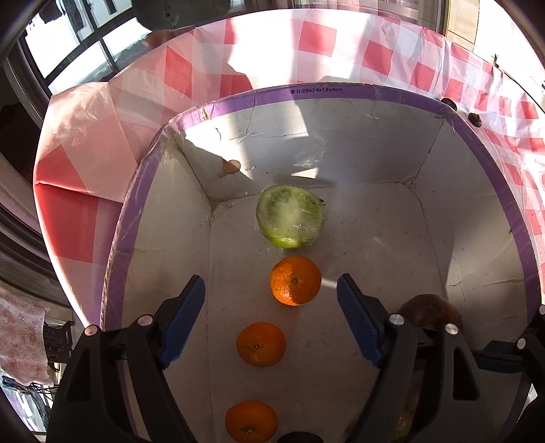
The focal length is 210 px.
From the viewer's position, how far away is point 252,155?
186 mm

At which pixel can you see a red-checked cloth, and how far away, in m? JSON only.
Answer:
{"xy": [306, 44], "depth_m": 0.232}

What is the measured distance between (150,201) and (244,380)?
0.166 m

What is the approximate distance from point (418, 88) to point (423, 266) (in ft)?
1.160

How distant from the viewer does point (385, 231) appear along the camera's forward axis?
0.632ft

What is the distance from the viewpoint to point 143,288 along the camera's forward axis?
10.7 centimetres

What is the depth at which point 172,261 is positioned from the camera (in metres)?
0.141

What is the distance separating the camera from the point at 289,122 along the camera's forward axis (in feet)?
0.516

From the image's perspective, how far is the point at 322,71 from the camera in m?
0.261

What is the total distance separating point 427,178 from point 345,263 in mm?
129

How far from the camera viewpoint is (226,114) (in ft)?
0.467

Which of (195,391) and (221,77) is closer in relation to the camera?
(195,391)

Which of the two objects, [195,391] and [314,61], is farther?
[314,61]

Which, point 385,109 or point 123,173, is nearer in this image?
point 123,173

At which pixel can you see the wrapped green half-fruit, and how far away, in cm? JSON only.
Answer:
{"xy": [290, 215], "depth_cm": 17.8}

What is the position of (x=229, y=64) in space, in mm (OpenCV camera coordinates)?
(-61, -230, 233)

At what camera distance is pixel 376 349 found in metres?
0.062

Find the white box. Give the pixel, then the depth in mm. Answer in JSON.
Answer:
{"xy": [340, 136], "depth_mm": 168}

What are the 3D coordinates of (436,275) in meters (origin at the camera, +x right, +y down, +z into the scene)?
(0.169, 0.052, 0.162)

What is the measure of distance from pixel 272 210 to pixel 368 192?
0.375 ft
